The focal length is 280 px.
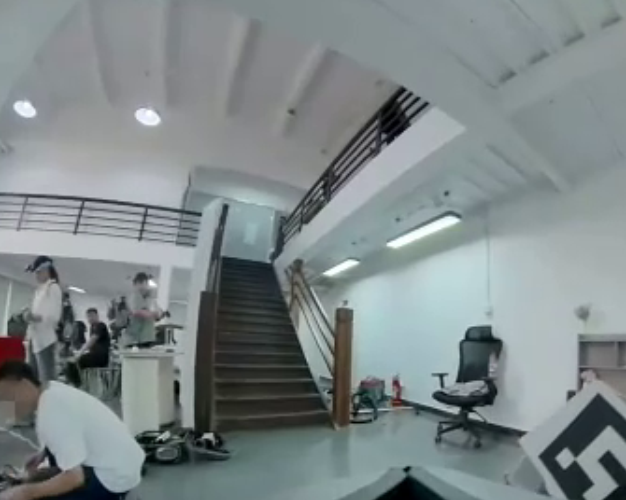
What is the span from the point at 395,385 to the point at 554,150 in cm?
359.9

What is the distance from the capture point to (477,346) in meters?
2.491

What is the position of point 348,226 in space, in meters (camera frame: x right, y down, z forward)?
(0.429, -0.297, 3.625)

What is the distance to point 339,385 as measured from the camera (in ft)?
9.055

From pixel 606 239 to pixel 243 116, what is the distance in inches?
301.29

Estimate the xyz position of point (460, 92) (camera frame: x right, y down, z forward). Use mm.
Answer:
(791, -1004, 1529)

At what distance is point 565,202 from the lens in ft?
6.539

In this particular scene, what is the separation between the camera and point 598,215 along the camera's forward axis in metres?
1.655

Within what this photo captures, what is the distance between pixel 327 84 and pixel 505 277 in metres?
5.330

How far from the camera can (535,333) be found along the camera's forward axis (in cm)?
195.4

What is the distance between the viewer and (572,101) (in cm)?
143.5

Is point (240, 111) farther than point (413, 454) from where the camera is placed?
Yes

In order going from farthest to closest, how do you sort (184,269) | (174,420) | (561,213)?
(184,269), (174,420), (561,213)

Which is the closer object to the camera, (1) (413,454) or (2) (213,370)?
(1) (413,454)

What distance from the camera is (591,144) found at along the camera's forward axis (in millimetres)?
1640

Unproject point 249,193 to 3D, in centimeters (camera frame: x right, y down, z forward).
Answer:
(-174.6, -156.8, 833.1)

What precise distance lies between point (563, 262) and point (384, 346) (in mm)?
3074

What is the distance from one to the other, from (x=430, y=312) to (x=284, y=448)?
8.149 ft

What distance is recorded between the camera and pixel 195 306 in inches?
101.31

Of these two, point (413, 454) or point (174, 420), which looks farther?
point (174, 420)

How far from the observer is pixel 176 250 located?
6.475 m

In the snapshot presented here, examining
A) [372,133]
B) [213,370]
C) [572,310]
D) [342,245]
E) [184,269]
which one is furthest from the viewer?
[184,269]

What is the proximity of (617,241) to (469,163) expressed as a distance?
149.4cm
